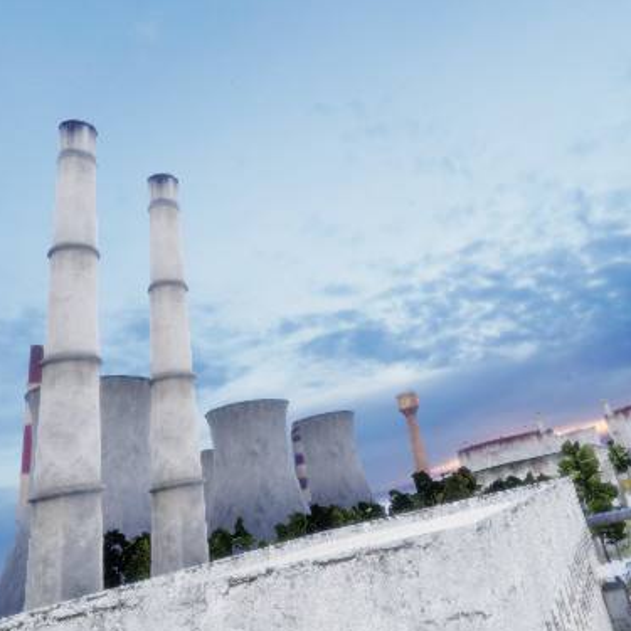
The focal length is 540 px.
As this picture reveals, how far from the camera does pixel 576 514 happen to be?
29.3m

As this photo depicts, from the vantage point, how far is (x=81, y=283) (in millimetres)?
30072

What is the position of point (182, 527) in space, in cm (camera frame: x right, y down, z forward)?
(-672, 1110, 3136)

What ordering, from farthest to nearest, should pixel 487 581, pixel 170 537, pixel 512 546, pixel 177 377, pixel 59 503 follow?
pixel 177 377
pixel 170 537
pixel 59 503
pixel 512 546
pixel 487 581

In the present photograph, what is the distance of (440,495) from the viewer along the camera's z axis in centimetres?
4464

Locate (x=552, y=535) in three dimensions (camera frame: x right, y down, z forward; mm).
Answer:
(8943, 8141, 19823)

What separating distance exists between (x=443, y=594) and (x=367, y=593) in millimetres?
1707

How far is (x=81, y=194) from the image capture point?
32.0 metres

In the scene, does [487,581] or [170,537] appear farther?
[170,537]

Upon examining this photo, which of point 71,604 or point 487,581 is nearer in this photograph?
point 487,581

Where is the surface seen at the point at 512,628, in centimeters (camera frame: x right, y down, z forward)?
(421, 650, 1147)

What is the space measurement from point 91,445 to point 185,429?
650 cm

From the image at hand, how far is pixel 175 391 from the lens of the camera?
3400 cm

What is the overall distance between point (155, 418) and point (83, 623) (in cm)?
1821

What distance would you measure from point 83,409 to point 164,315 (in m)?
9.09

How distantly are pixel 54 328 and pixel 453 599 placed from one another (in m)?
24.1

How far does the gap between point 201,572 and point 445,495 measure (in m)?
22.0

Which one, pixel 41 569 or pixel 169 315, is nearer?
pixel 41 569

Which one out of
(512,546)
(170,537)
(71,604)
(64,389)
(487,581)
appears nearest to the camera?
(487,581)

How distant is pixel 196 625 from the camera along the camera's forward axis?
14192mm

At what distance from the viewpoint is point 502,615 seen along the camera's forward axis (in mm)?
11132

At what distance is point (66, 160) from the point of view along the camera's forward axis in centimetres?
3258

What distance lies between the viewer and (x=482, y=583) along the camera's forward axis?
437 inches
